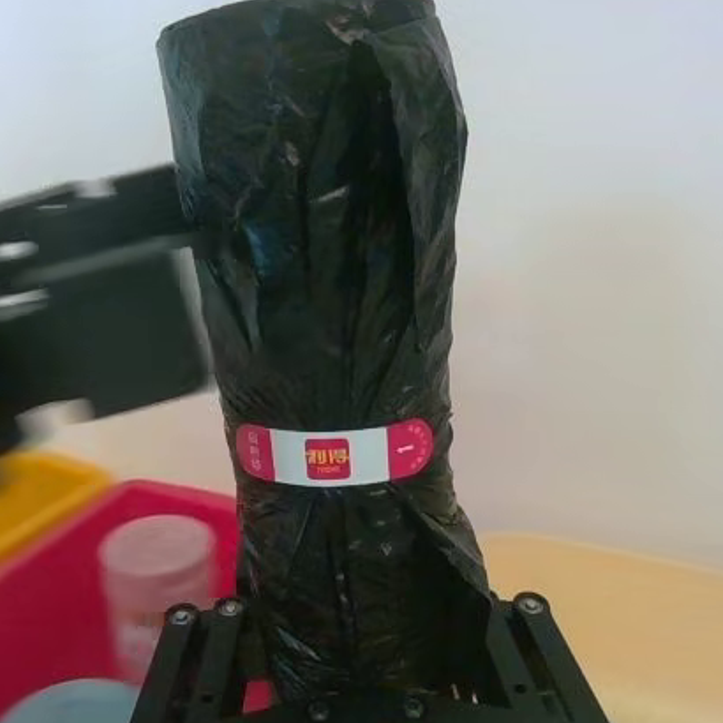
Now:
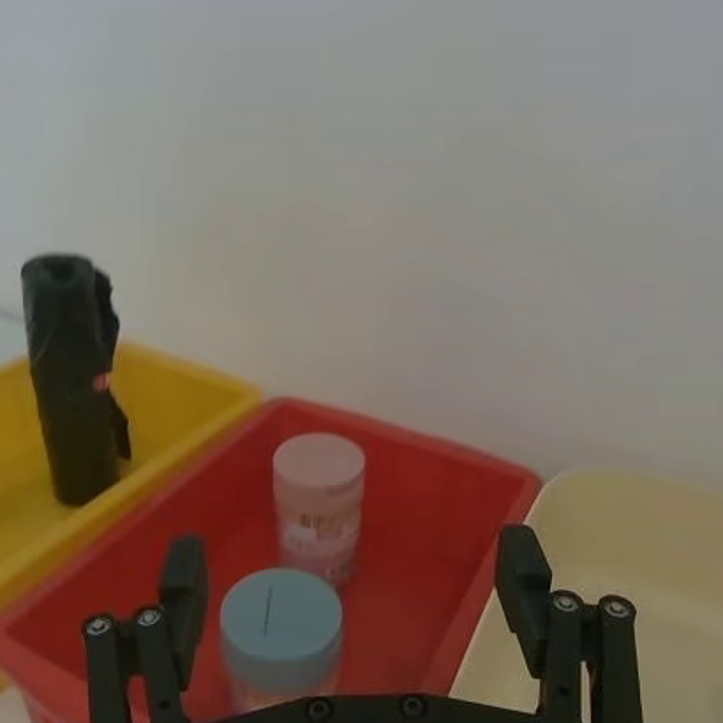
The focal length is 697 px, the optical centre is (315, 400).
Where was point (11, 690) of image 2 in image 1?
out of view
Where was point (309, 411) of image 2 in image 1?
[162, 494]
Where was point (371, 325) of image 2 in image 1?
hidden
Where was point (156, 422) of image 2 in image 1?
out of view
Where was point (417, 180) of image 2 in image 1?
hidden
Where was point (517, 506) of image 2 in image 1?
hidden
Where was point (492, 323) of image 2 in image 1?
hidden
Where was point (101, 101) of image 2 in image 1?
out of view
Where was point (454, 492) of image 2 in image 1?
hidden
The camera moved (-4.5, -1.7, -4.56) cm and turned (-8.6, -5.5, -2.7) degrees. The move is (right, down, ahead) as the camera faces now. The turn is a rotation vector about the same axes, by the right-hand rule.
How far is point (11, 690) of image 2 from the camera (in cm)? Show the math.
Match in image 1: out of view, so can't triangulate
Depth by eye ≈ 34.3 cm
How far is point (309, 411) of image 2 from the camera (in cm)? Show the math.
Match in image 1: (162, 494)
Lens distortion: small
Corrected for the turn = (162, 494) rotated by (8.6, 5.5, 2.7) degrees = (230, 383)
Parallax in x = 230 - 309 = -79 px
Pixels from centre = 230 - 315 = -85 px
Depth = (focal length * move right - pixels from centre * move ahead) / parallax = (697 * (-4.5) - (-85) * (-4.56)) / (-79) = (-3136.5 - 387.6) / (-79) = -3524.1 / (-79) = 44.6 cm
